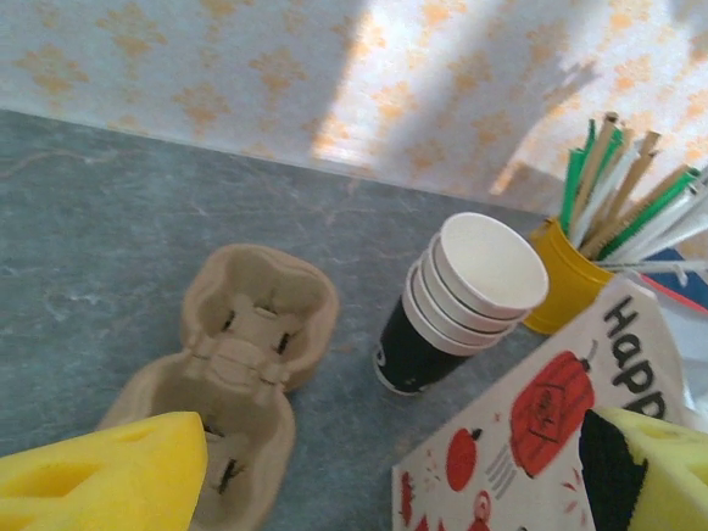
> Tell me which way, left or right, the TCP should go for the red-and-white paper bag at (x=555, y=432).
Easy: right.
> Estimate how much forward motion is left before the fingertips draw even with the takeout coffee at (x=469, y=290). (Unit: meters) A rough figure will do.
0.20 meters forward.
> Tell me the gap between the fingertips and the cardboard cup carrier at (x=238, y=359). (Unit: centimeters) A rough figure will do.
Something like 24 centimeters.
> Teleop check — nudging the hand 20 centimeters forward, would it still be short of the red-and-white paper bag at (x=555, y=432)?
No
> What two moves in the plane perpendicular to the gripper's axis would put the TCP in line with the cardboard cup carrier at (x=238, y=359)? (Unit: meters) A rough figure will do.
It's 0.10 meters left and 0.13 meters down in the gripper's frame.
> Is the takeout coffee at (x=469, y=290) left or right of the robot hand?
Right.
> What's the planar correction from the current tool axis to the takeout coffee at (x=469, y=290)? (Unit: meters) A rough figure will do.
To center the takeout coffee at (x=469, y=290) on the tool axis, the gripper moves 0.05 meters right and 0.08 meters down.
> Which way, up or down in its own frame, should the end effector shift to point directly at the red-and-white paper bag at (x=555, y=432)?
Move down.
